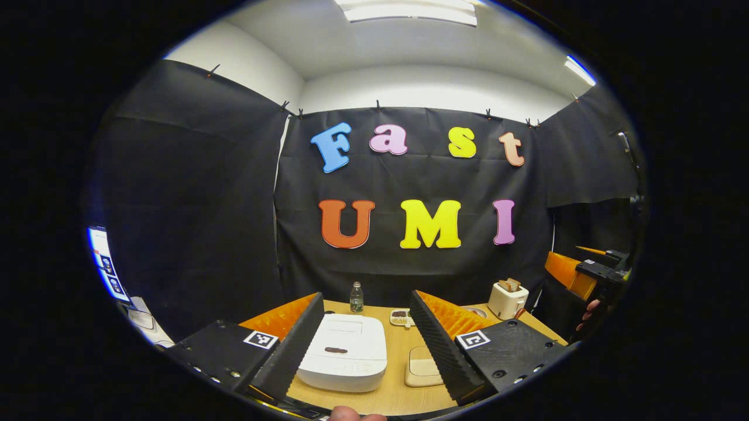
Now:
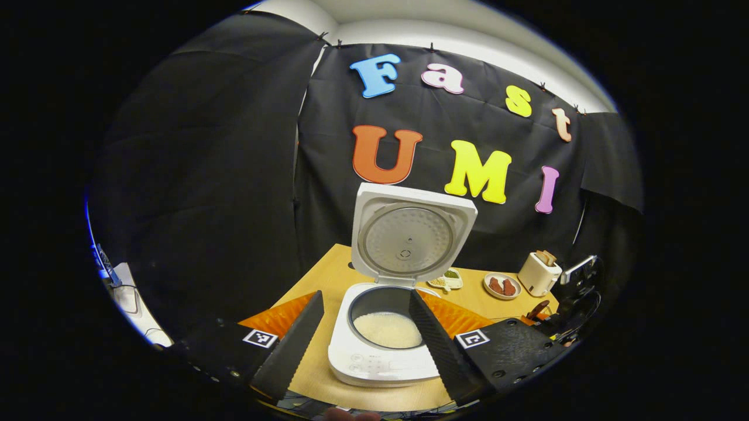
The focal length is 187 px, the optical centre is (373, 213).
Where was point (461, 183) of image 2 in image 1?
[414, 237]
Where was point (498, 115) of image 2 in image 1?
[443, 164]
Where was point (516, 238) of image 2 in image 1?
[480, 274]
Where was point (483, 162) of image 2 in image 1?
[432, 215]
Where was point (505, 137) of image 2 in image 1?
[452, 184]
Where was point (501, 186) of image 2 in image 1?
[454, 232]
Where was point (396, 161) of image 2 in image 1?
[356, 228]
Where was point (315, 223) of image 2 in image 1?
[298, 283]
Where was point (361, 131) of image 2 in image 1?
[325, 205]
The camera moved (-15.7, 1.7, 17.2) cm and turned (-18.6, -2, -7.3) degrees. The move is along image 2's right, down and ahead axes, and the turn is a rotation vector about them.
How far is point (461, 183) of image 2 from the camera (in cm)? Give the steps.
In image 1: (414, 237)
Lens distortion: too large to triangulate
Depth ≈ 81.7 cm
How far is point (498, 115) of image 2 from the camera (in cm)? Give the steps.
In image 1: (443, 164)
Lens distortion: too large to triangulate
Depth ≈ 67.3 cm
